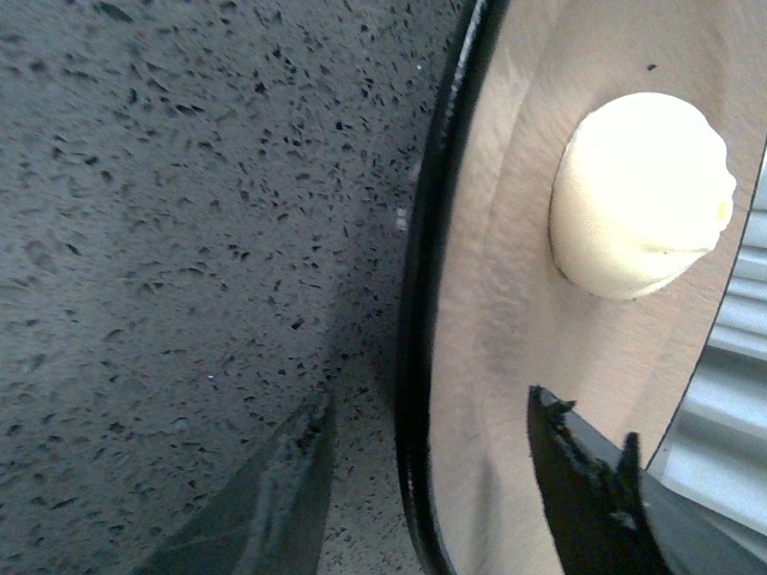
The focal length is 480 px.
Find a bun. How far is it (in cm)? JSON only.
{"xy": [642, 199], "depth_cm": 11.6}
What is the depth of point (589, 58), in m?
0.131
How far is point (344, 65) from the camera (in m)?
0.103
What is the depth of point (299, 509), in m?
0.072
